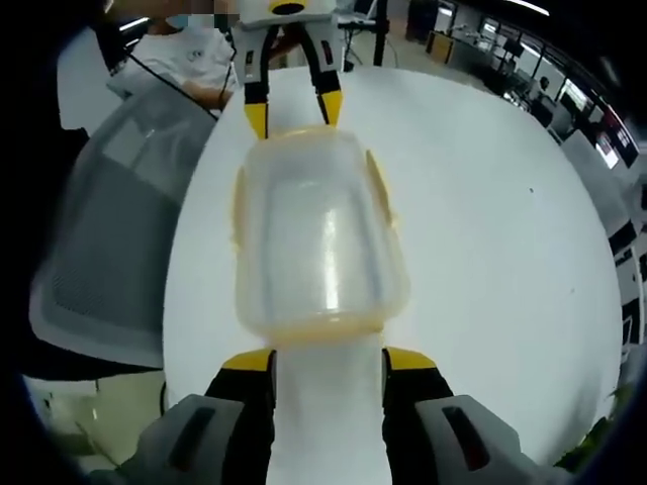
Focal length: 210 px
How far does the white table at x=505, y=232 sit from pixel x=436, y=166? Roughly 0.141 metres.
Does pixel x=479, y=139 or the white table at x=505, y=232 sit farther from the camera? Pixel x=479, y=139, by depth.
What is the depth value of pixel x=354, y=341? The camera is 0.179 metres from pixel x=354, y=341.
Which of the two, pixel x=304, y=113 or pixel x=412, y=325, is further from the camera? The more distant is pixel x=304, y=113.
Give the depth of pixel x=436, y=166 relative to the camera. Depth: 0.266 metres.
